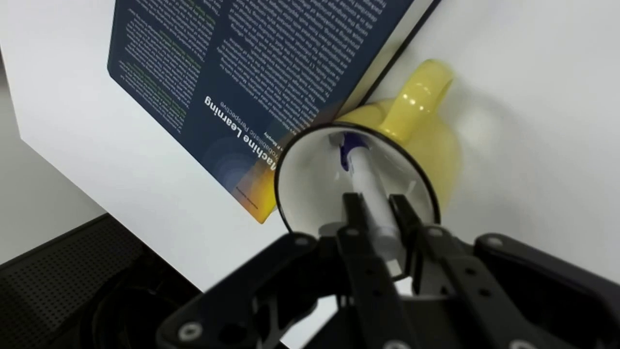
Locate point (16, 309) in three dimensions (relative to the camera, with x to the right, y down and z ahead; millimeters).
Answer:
(-563, 254, 680)

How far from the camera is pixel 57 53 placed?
1.431 ft

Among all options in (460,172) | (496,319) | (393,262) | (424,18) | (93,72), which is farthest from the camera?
(93,72)

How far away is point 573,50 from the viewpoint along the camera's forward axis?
187 millimetres

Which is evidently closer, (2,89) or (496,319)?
(496,319)

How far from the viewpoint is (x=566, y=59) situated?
0.191 metres

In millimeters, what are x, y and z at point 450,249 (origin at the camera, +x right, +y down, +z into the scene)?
(45, 24, 117)

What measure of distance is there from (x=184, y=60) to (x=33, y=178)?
80.2cm

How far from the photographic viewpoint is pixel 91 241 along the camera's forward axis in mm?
826

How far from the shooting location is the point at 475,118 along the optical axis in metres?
0.225

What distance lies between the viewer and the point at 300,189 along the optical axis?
21.6 centimetres

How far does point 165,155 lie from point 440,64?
317mm

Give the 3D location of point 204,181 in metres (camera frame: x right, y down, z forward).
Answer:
(-0.118, 0.005, 0.391)

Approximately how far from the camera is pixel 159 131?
395 mm

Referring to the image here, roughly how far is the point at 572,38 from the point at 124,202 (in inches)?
20.63

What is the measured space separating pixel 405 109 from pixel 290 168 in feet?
0.235

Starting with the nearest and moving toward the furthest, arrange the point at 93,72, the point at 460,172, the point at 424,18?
1. the point at 424,18
2. the point at 460,172
3. the point at 93,72

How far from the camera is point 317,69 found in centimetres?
21.9

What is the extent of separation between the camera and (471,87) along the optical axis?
219 mm

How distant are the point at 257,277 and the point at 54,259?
87.9 cm

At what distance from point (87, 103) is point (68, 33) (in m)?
0.082

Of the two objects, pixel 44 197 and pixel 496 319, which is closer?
pixel 496 319

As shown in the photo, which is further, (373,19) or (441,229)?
(373,19)
